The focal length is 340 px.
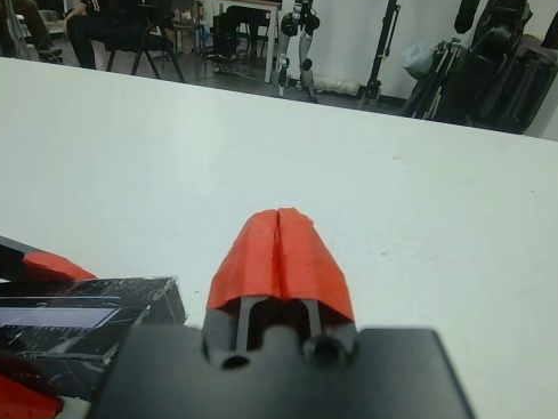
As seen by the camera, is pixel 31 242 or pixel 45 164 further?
pixel 45 164

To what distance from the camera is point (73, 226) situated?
0.235 m

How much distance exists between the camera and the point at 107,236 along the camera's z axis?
22.9cm

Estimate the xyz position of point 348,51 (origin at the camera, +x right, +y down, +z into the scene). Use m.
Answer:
(0.559, -1.255, 2.906)

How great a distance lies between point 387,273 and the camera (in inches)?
8.85

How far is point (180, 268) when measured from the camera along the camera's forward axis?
0.689ft

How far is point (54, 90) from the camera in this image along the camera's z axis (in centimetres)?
46.5

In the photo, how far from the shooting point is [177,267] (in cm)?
21.1

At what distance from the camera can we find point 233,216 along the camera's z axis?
0.263 m

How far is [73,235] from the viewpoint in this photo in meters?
0.227

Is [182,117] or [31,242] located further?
[182,117]

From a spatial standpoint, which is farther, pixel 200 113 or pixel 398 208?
pixel 200 113

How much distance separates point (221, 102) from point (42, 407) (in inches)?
17.18

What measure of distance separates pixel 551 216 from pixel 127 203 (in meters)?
0.367

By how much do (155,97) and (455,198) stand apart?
39.0cm

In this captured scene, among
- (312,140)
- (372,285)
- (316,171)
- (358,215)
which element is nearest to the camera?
(372,285)

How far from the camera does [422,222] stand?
0.282 m

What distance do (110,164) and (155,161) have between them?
39mm

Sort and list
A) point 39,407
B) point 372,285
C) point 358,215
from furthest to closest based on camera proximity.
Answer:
point 358,215 → point 372,285 → point 39,407

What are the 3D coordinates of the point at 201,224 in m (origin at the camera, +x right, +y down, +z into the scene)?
(-0.057, 0.011, 0.251)

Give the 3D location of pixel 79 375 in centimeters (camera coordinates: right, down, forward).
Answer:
(-6.1, 5.0, 9.8)

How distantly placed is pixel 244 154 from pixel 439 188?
0.195m

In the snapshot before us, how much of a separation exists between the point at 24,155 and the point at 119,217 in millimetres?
141
